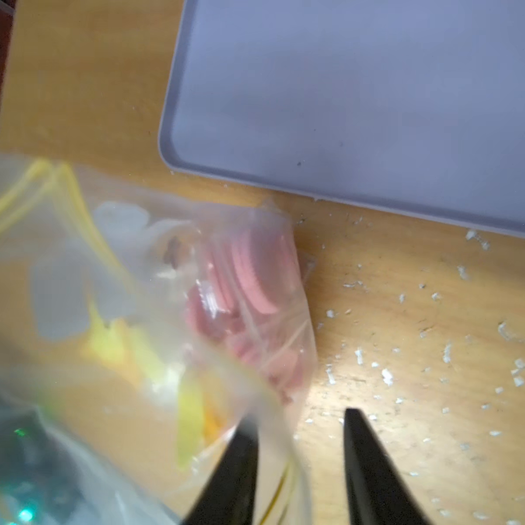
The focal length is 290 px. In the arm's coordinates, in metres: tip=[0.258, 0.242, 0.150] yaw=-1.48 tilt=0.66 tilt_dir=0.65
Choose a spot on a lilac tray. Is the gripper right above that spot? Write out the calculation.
Lilac tray: at (492, 115)
Spot straight below the gripper: (367, 346)
Error right in the image ≈ 0.087 m
Error up in the image ≈ 0.151 m
Image right, in the arm's axes = (cos(yaw), sin(yaw)) = (cos(-1.48), sin(-1.48)) = (0.091, -0.996)
Image up, in the arm's axes = (-sin(yaw), cos(yaw)) = (0.996, 0.091)
Move = error right × image right + error up × image up = 0.087 × (0.091, -0.996) + 0.151 × (0.996, 0.091) = (0.158, -0.073) m
New position = tip + move = (0.258, 0.242) + (0.158, -0.073) = (0.416, 0.169) m
Distance to move = √(0.158² + (-0.073)²) = 0.174 m
Lined up (within 0.02 m)? 0.174 ≥ 0.02, so no
